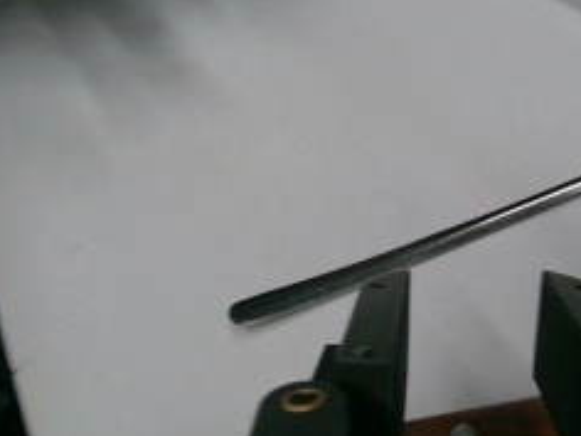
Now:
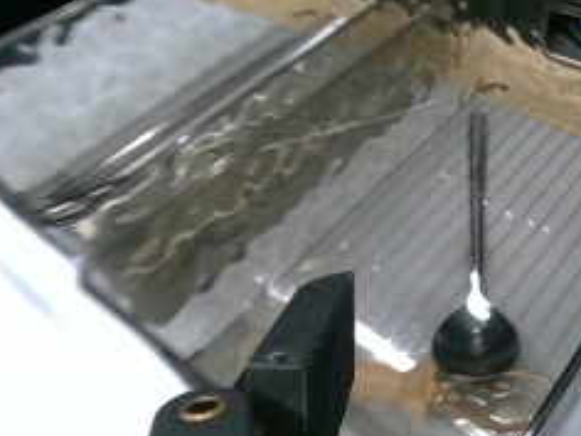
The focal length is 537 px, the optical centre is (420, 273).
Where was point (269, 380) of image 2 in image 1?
on the gripper
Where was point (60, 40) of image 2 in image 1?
out of view
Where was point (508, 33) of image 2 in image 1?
out of view
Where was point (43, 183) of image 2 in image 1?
out of view
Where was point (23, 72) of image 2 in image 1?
out of view
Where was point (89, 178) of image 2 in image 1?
out of view
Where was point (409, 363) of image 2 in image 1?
out of view
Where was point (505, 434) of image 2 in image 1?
out of view
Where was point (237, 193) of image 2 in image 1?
out of view
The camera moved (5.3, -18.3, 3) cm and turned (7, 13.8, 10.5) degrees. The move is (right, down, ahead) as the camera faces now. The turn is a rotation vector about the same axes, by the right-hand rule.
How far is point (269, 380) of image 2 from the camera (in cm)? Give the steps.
Match in image 1: it moves with the camera, so can't triangulate
Depth ≈ 7.1 cm
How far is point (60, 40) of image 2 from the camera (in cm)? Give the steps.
Match in image 1: out of view, so can't triangulate
Depth ≈ 30.1 cm
